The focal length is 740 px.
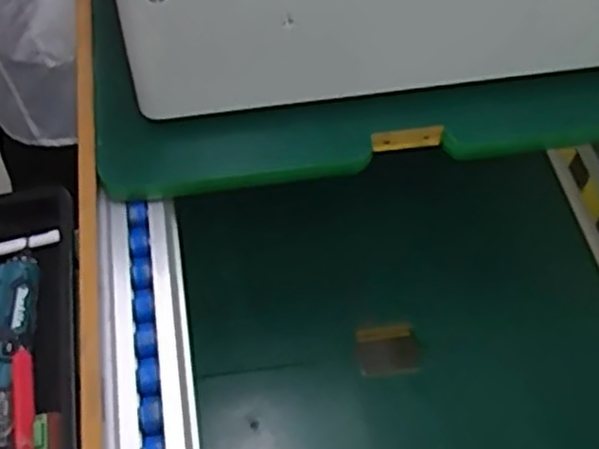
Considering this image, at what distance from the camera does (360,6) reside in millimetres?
719

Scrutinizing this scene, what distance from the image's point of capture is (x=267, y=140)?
817mm

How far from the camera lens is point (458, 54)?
2.629ft

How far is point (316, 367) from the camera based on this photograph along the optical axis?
1.06 metres

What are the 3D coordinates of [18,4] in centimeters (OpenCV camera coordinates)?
(-37.5, -29.4, 95.6)

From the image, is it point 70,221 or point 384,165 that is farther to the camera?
point 384,165

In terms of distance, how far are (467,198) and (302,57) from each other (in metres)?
0.48

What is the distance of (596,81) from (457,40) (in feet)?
0.68

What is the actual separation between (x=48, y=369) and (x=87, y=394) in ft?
0.38

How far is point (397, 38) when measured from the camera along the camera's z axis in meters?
0.76

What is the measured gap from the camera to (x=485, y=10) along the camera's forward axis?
2.453 ft

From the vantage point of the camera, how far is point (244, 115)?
82.6 cm

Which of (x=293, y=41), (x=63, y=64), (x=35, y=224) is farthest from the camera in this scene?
(x=63, y=64)

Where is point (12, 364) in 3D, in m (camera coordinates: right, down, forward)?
(-0.292, 0.143, 0.742)

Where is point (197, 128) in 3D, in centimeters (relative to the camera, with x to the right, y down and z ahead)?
(-11.4, -10.7, 81.5)

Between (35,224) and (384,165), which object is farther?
(384,165)

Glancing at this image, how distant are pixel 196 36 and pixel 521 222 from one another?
693mm

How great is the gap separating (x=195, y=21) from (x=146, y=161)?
0.18m

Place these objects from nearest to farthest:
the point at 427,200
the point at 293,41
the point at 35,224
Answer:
the point at 293,41 < the point at 35,224 < the point at 427,200

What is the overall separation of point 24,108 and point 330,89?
1.744 feet

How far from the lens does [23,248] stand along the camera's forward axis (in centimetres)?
84.8

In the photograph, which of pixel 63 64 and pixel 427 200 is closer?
pixel 63 64

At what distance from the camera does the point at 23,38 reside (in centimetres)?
100.2
